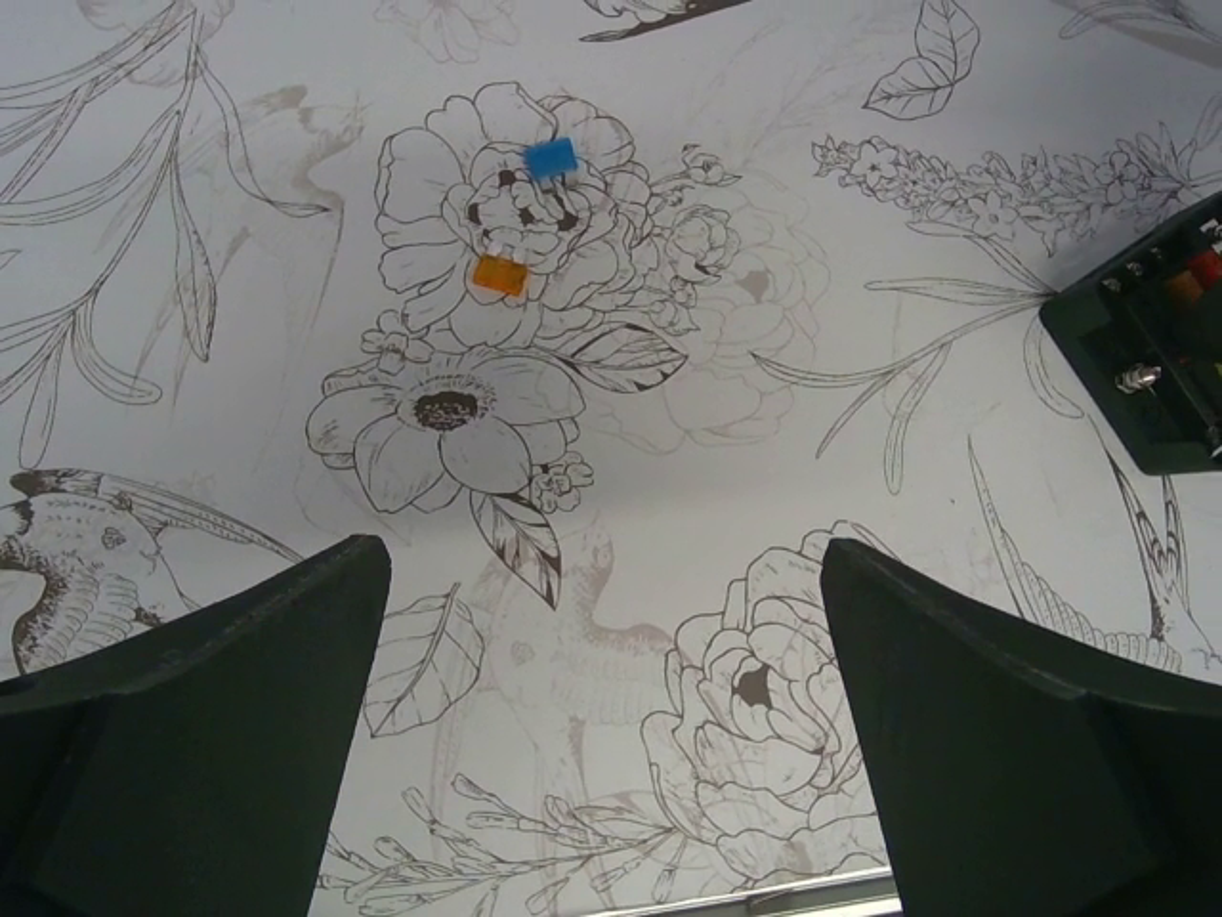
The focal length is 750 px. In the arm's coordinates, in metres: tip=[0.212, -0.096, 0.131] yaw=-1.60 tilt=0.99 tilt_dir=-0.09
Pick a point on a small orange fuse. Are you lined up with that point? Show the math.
Small orange fuse: pixel (503, 276)
Where the gripper would land, going straight down: (560, 549)
Offset right in the picture ≈ -0.023 m
Offset up in the picture ≈ 0.102 m
Picture right, in the arm's axes = (cos(yaw), sin(yaw)) = (cos(-1.60), sin(-1.60)) = (-0.029, -1.000)
Picture up, in the arm's axes = (-sin(yaw), cos(yaw)) = (1.000, -0.029)
Move = offset right × picture right + offset up × picture up = -0.023 × (-0.029, -1.000) + 0.102 × (1.000, -0.029) = (0.103, 0.020) m
Target = tip + move = (0.212, -0.096) + (0.103, 0.020) = (0.315, -0.076) m
Distance to move = √(0.103² + 0.020²) = 0.105 m
Lined up (within 0.02 m)? 0.105 ≥ 0.02, so no
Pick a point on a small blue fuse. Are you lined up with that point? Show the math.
Small blue fuse: pixel (554, 157)
Where the gripper would land, going straight down: (560, 549)
Offset right in the picture ≈ -0.004 m
Offset up in the picture ≈ 0.150 m
Picture right, in the arm's axes = (cos(yaw), sin(yaw)) = (cos(-1.60), sin(-1.60)) = (-0.029, -1.000)
Picture up, in the arm's axes = (-sin(yaw), cos(yaw)) = (1.000, -0.029)
Move = offset right × picture right + offset up × picture up = -0.004 × (-0.029, -1.000) + 0.150 × (1.000, -0.029) = (0.150, 0.000) m
Target = tip + move = (0.212, -0.096) + (0.150, 0.000) = (0.362, -0.096) m
Distance to move = √(0.150² + 0.000²) = 0.150 m
Lined up (within 0.02 m)? 0.150 ≥ 0.02, so no
